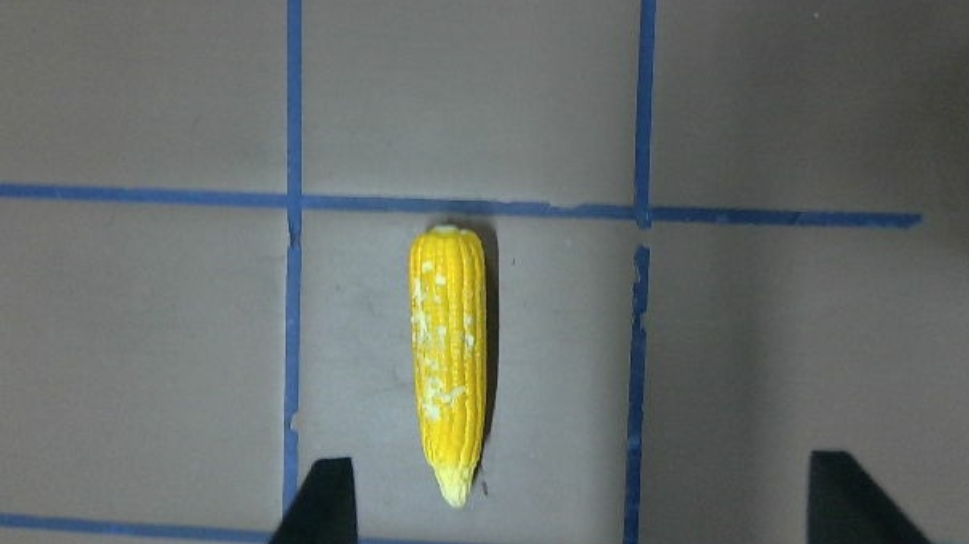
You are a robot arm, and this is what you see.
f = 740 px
Question: How far away along the pointing direction is the corn at (446, 255) from the gripper fingertips? A rough figure will do.
Answer: 12 in.

Question: Tell me the sideways offset of the corn at (446, 255) relative to the end effector. A rough figure will do.
Answer: Left: 2 in.

